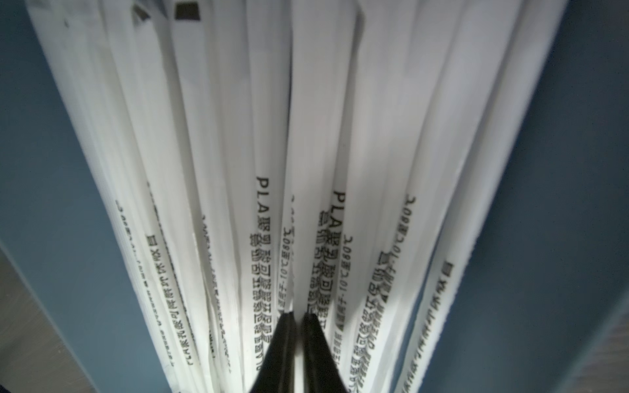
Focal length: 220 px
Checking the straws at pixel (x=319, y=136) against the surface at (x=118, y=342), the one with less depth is the straws at pixel (x=319, y=136).
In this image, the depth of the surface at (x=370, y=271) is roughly 3.3 inches.
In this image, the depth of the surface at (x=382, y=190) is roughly 2.8 inches.
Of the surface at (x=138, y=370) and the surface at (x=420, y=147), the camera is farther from the surface at (x=138, y=370).
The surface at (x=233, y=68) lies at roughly 2.7 inches from the camera.
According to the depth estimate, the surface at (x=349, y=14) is 2.2 inches from the camera.
